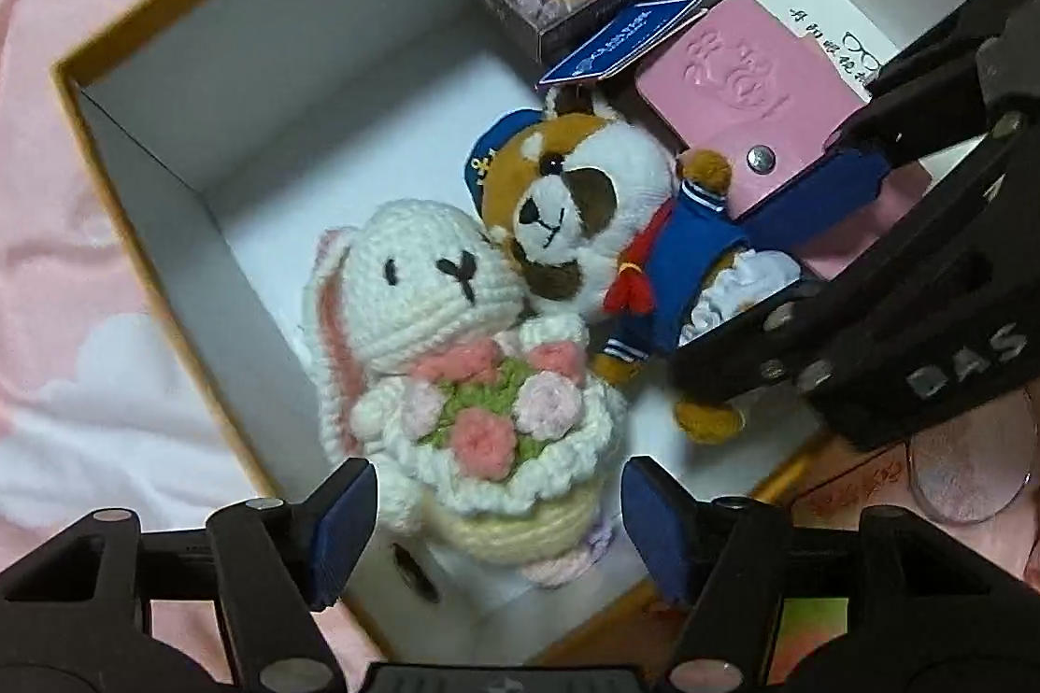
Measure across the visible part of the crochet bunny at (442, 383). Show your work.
Actual size ≈ 11.6 cm
Edge pixels: (316, 263), (592, 526)
Apparent size = √((592 - 316)² + (526 - 263)²) = 381 px
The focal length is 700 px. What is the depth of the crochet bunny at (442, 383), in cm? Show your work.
Distance from the camera = focal length · actual size / apparent size = 700 · 11.6 / 381 = 21.3 cm
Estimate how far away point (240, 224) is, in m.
0.28
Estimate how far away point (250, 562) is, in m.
0.08
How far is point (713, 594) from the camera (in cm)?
7.6
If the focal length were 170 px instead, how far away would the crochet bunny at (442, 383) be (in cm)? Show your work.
Distance from the camera = focal length · actual size / apparent size = 170 · 11.6 / 381 = 5.2 cm
